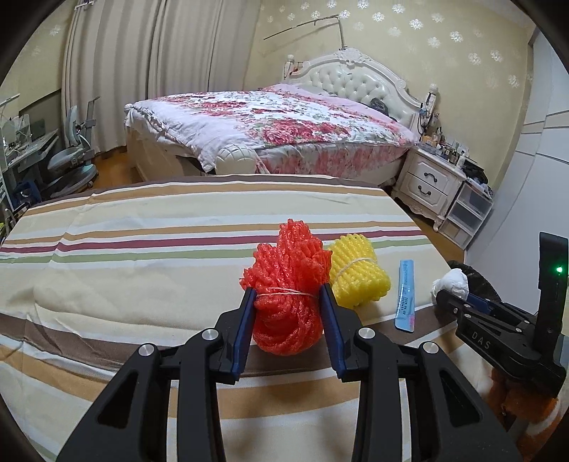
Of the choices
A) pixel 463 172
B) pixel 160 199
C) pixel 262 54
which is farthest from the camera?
pixel 262 54

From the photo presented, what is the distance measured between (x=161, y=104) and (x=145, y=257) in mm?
1081

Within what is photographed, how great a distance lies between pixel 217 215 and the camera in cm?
26.3

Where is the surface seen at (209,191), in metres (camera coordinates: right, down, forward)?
(-0.115, -0.070, 0.301)

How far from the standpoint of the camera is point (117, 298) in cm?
15.2

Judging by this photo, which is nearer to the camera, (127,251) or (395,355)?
(395,355)

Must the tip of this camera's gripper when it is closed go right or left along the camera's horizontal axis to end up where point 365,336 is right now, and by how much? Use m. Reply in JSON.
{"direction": "right", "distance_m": 0.030}

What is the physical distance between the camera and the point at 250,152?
0.44 m

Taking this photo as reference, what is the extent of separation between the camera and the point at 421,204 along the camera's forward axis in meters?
1.59

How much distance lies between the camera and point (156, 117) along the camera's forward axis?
0.71 meters

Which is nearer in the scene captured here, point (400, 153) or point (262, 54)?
point (400, 153)

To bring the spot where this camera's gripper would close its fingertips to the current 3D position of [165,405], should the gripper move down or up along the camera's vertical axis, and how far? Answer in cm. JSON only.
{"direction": "down", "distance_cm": 2.5}

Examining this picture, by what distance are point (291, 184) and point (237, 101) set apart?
1.00 meters

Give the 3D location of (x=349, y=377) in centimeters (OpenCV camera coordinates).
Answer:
(2.2, 4.9, 6.4)

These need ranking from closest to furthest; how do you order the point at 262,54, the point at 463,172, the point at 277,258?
1. the point at 277,258
2. the point at 463,172
3. the point at 262,54

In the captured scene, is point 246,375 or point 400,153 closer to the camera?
point 246,375

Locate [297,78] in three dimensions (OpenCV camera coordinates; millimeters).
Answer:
(122, -2037, 2229)

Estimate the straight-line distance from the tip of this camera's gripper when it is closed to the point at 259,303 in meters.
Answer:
0.03

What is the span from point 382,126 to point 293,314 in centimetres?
157.6

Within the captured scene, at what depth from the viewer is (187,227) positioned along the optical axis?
0.24 meters

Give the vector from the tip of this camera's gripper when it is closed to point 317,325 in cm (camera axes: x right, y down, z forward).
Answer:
(1.7, 1.3, -1.7)

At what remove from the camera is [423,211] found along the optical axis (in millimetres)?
1603

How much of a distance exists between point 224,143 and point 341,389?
1.682ft

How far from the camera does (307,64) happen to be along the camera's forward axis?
6.715 ft

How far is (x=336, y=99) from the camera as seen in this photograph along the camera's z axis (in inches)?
66.28

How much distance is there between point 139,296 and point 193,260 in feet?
0.22

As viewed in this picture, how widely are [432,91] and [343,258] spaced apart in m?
2.21
